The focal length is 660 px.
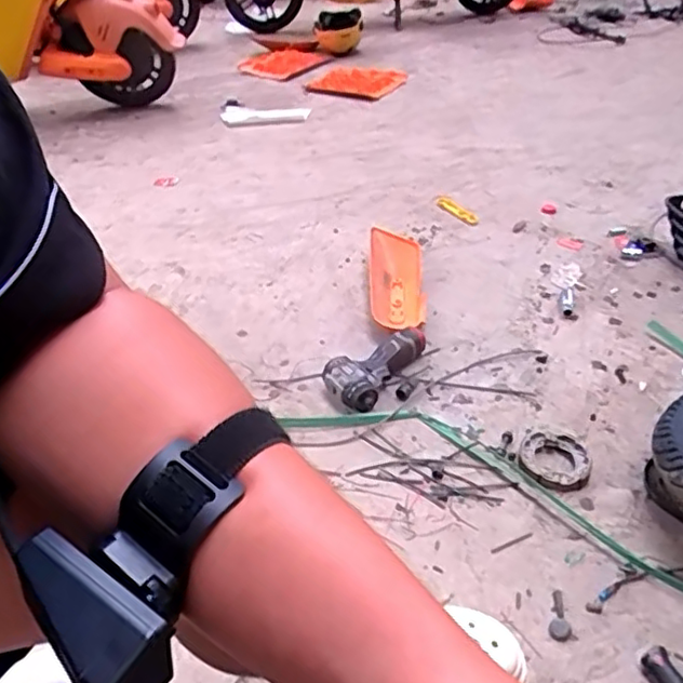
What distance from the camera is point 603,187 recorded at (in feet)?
5.79

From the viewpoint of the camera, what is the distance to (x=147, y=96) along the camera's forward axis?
256.2 centimetres

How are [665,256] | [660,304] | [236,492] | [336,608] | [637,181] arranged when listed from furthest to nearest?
[637,181] → [665,256] → [660,304] → [236,492] → [336,608]

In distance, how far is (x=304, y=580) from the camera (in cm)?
22.9

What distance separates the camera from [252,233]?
1682 millimetres

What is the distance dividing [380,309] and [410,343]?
0.553 ft

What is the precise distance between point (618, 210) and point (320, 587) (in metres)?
1.71

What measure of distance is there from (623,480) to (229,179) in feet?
4.61

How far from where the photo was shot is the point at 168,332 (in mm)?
309

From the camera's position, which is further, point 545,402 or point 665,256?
point 665,256

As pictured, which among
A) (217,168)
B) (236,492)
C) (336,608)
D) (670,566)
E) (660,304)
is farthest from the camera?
(217,168)

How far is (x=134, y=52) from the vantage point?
96.32 inches

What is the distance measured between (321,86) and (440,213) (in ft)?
3.82

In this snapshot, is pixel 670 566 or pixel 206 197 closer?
pixel 670 566

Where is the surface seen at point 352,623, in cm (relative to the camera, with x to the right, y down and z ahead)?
(0.4, 9.3, 21.9)

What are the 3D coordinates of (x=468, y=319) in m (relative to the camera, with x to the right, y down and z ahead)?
(0.256, -0.045, 1.340)

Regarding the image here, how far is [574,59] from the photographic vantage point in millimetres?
2533

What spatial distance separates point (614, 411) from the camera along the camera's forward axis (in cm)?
112.4

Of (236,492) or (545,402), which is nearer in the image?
(236,492)

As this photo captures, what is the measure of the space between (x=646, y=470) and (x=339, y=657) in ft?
2.90

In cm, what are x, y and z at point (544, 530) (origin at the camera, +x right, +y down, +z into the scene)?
(28.6, 26.6, 93.7)

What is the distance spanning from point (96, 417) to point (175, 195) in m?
1.77

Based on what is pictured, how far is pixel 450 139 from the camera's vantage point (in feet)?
7.09
